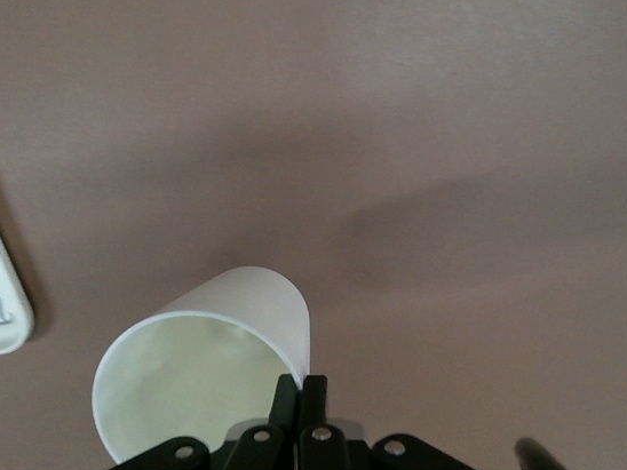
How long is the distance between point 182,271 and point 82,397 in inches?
5.91

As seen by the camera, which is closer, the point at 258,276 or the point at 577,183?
the point at 258,276

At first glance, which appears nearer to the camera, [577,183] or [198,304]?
[198,304]

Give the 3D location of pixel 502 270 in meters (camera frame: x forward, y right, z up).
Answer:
(0.296, 0.129, -0.024)

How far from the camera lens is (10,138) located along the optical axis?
30.4cm

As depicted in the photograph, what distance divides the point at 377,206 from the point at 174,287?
0.158 metres

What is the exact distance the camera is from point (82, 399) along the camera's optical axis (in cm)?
36.8

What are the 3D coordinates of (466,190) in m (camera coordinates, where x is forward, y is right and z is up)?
(0.282, 0.099, 0.029)

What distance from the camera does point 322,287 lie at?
31.4 cm

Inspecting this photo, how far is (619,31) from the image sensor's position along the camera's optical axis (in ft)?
0.805

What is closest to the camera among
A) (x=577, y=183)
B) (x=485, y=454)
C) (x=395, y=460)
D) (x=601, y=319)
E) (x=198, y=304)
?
(x=395, y=460)

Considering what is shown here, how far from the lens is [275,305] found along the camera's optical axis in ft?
0.613

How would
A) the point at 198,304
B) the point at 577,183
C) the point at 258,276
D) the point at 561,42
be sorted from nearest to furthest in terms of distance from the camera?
1. the point at 198,304
2. the point at 258,276
3. the point at 561,42
4. the point at 577,183

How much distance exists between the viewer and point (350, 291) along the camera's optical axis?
12.31 inches

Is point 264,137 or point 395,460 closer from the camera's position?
point 395,460

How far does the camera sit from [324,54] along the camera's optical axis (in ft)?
0.873

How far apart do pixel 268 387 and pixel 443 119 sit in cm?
18.7

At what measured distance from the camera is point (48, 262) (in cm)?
33.0

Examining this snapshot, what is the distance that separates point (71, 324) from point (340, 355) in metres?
0.208

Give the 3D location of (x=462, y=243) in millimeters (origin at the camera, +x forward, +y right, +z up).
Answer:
(293, 100, -5)

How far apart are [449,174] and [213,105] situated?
0.512 feet

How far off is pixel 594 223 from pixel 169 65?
0.950ft

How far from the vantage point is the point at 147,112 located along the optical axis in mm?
289
